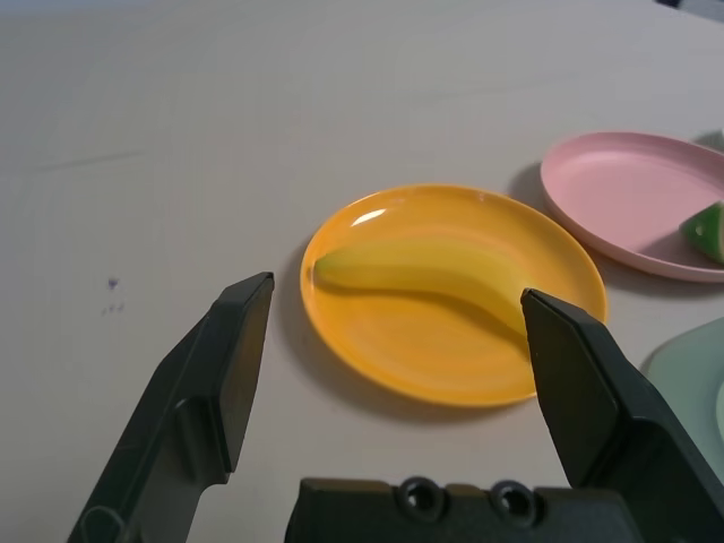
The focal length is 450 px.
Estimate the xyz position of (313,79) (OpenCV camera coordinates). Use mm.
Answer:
(-57, -230, 526)

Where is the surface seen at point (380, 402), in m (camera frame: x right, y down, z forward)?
(0.010, 0.070, 0.243)

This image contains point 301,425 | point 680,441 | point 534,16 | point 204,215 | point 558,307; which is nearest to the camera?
point 680,441

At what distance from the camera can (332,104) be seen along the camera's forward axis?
480mm

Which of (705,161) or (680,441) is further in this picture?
(705,161)

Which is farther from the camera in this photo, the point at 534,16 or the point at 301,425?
the point at 534,16

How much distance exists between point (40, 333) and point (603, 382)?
31.4cm

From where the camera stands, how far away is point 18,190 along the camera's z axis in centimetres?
38.2

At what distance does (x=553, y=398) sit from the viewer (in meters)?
0.106

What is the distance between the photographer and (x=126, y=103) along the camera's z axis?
1.623 ft

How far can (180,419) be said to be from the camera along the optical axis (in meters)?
0.077

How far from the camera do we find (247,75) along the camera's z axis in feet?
1.769

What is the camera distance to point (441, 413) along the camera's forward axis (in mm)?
238

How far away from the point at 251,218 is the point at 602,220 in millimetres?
274

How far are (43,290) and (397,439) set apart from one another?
258mm

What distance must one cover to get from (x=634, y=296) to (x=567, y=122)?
22.6 centimetres

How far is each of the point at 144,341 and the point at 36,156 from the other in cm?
27.6

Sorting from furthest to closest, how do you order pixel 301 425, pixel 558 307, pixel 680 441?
pixel 301 425, pixel 558 307, pixel 680 441

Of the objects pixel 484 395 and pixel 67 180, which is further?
pixel 67 180

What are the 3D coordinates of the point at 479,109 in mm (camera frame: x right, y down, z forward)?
(124, -175, 470)

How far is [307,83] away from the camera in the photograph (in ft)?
1.703

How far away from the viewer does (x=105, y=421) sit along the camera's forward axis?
234 millimetres

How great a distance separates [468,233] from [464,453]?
165 millimetres
